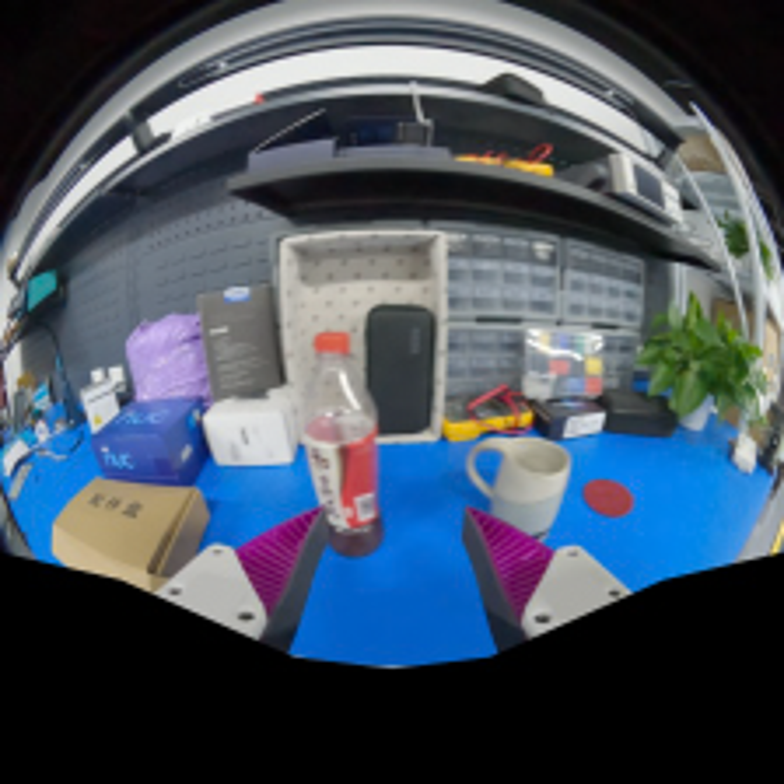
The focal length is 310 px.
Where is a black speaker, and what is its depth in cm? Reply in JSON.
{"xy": [400, 365], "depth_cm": 47.3}
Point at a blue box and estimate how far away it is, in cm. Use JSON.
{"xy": [152, 439], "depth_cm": 31.9}
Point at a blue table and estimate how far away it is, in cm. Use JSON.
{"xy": [404, 589], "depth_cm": 25.3}
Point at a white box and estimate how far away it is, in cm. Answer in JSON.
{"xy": [250, 432], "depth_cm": 43.7}
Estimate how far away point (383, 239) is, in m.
0.420
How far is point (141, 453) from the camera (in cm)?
31.9
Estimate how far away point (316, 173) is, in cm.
32.4
